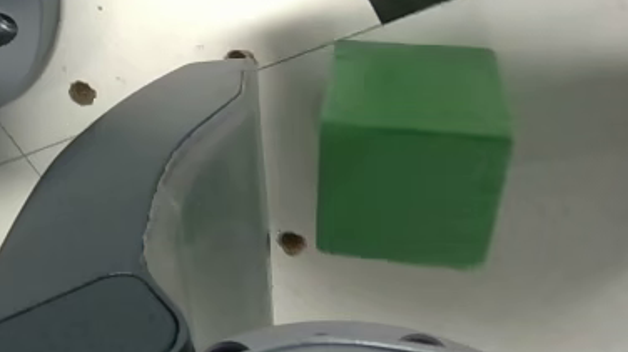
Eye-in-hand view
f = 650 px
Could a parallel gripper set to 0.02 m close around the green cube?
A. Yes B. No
B
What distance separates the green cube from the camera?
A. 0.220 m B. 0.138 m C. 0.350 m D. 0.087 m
B
